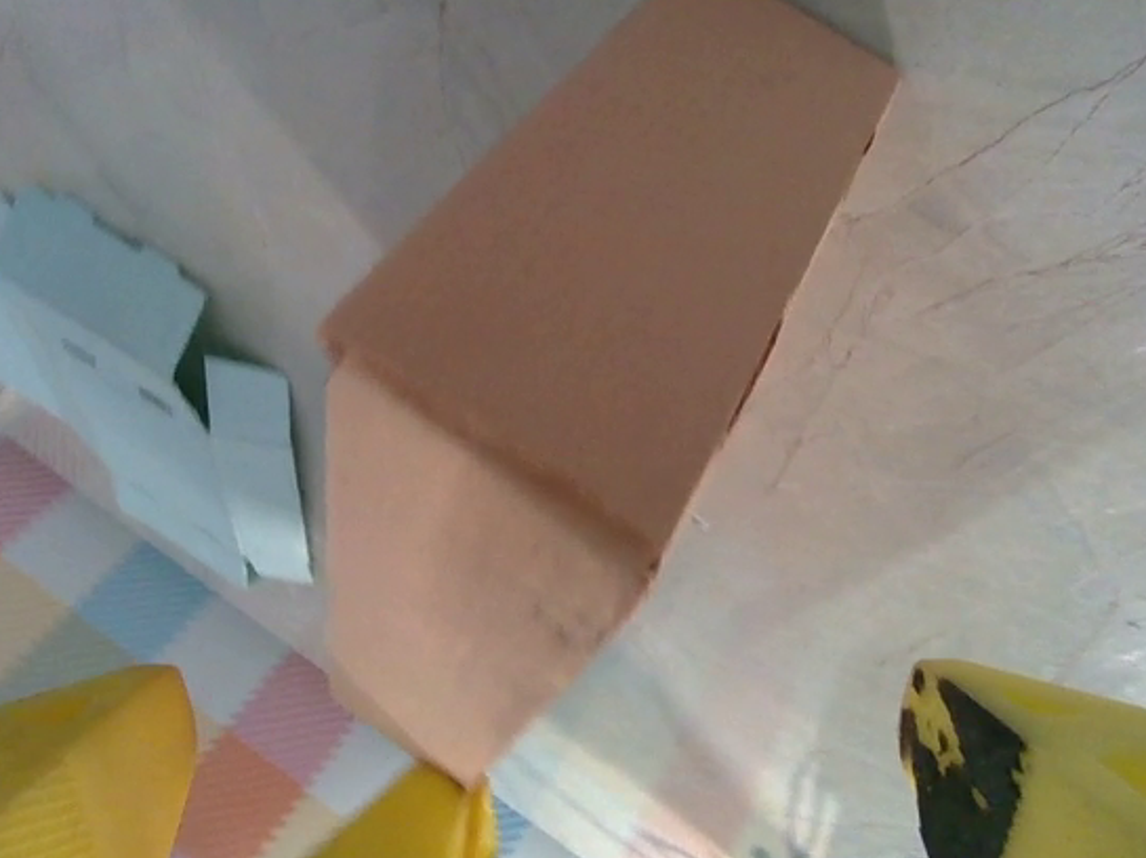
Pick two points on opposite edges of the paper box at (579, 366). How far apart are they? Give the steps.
True span ≈ 4.1 cm
Opposite edges: (381, 265), (721, 440)
Span in pixels = √((721 - 381)² + (440 - 265)²) = 382 px
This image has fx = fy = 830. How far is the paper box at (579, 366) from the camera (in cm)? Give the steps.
Distance from the camera = focal length × true span / span in pixels = 830 × 4.1 / 382 = 8.9 cm
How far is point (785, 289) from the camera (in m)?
0.10
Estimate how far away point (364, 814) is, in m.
0.18
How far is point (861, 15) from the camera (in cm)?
13.2
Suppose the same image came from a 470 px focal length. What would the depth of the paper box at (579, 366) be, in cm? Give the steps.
Distance from the camera = focal length × true span / span in pixels = 470 × 4.1 / 382 = 5.0 cm
